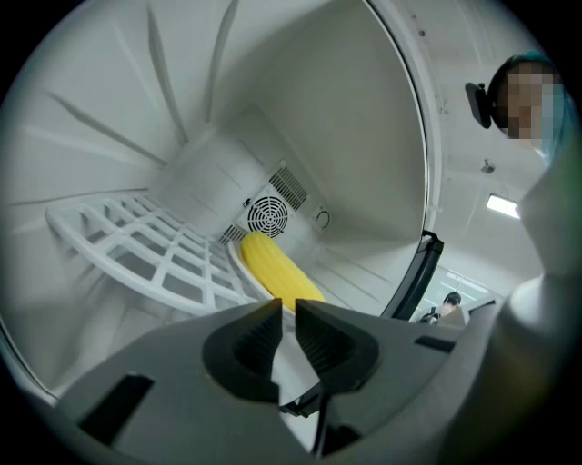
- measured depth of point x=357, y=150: 16.2 cm.
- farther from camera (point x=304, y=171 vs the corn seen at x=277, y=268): Point x=304, y=171.
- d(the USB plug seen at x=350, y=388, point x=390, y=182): Not visible.
